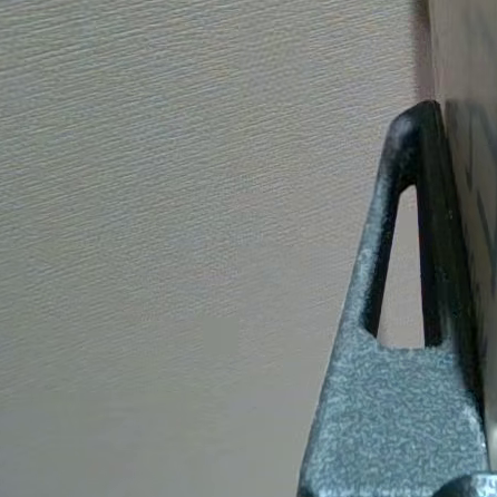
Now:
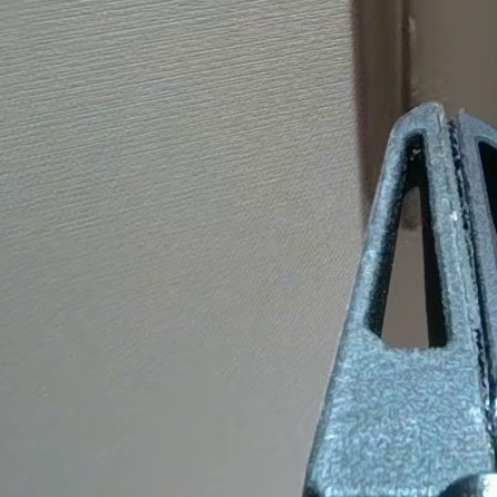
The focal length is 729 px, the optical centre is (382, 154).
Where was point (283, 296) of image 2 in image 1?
[315, 147]
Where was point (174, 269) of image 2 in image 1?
[186, 116]
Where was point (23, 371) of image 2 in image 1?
[22, 243]
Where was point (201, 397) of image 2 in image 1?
[228, 266]
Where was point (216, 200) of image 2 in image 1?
[230, 27]
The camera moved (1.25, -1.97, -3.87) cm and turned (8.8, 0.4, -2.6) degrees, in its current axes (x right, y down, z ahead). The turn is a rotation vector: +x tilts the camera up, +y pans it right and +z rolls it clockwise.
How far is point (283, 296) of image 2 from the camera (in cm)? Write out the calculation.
Match in image 1: (315, 147)
Lens distortion: small
Without the rotation = (315, 147) rotated by (-8.8, -0.4, 2.6) degrees = (307, 256)
Shift in y = 256 - 296 = -40 px
Pixels from centre = 256 - 154 = 102 px
Depth = (focal length * move down - pixels from centre * move ahead) / shift = (729 * (-1.97) - 102 * (-3.87)) / (-40) = (-1436.13 - (-394.74)) / (-40) = -1041.39 / (-40) = 26.0 cm
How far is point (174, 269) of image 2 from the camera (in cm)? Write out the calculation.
Match in image 1: (186, 116)
Lens distortion: small
Without the rotation = (186, 116) rotated by (-8.8, -0.4, 2.6) degrees = (179, 219)
Shift in y = 219 - 269 = -50 px
Pixels from centre = 219 - 154 = 65 px
Depth = (focal length * move down - pixels from centre * move ahead) / shift = (729 * (-1.97) - 65 * (-3.87)) / (-50) = (-1436.13 - (-251.55)) / (-50) = -1184.58 / (-50) = 23.7 cm
